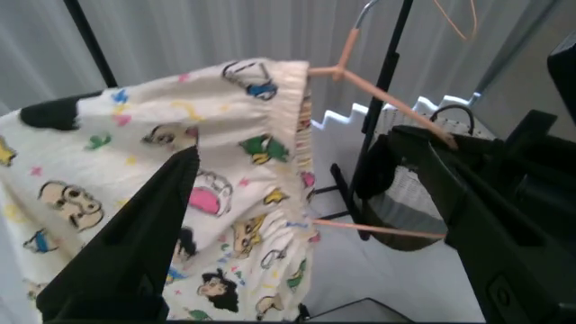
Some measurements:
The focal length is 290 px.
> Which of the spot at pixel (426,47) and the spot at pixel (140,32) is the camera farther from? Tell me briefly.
The spot at pixel (426,47) is deeper.
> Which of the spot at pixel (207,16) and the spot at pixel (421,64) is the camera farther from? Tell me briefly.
The spot at pixel (421,64) is deeper.
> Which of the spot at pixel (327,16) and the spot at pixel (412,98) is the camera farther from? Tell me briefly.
The spot at pixel (412,98) is deeper.
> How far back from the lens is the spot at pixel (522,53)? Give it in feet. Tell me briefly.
Somewhere near 4.9 ft.
